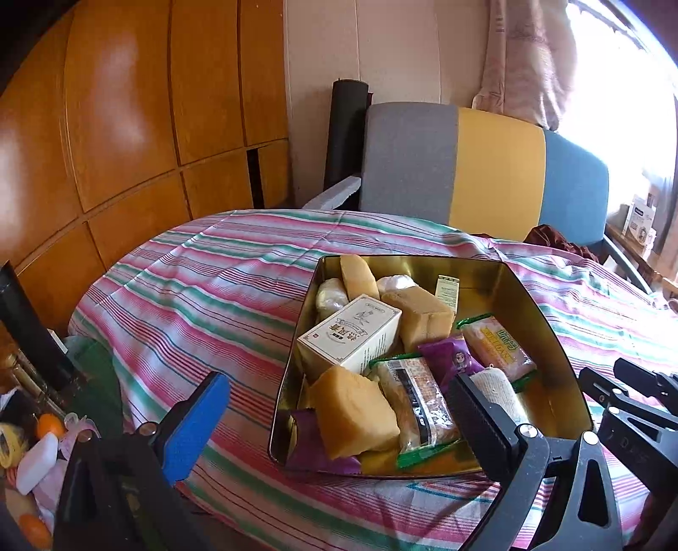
Estimate how far from the lens the gold tin at pixel (543, 324) is.
0.224 meters

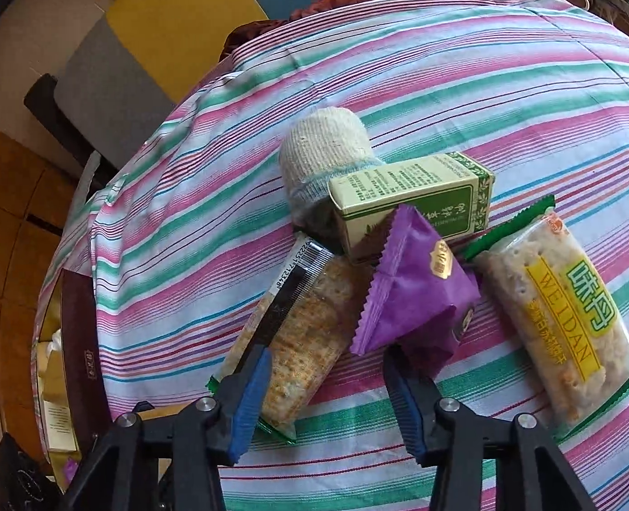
Estimate how far from the lens the purple packet at pixel (416, 293) is.
0.085 meters

